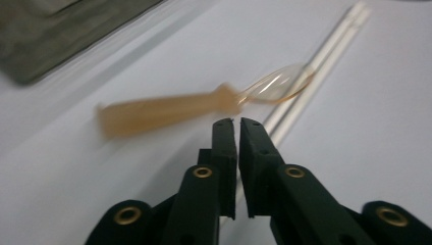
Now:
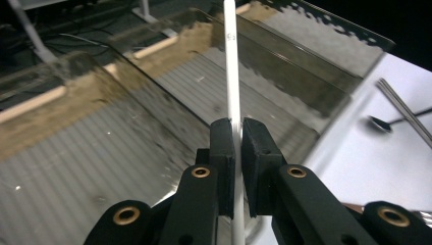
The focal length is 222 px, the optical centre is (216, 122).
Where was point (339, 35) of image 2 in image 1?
out of view
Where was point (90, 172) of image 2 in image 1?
out of view
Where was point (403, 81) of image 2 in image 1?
out of view
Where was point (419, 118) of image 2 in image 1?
out of view
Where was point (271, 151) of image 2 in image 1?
on the gripper
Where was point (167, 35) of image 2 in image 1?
out of view
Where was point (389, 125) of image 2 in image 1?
out of view
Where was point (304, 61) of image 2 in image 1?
out of view
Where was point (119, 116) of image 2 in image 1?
out of view
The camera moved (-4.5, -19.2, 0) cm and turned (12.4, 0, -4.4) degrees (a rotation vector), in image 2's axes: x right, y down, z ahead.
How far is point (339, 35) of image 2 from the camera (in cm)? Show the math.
Match in image 1: out of view, so can't triangulate
Depth by eye ≈ 39.2 cm
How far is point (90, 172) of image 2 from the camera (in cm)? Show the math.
Match in image 1: out of view, so can't triangulate
Depth by eye ≈ 23.9 cm
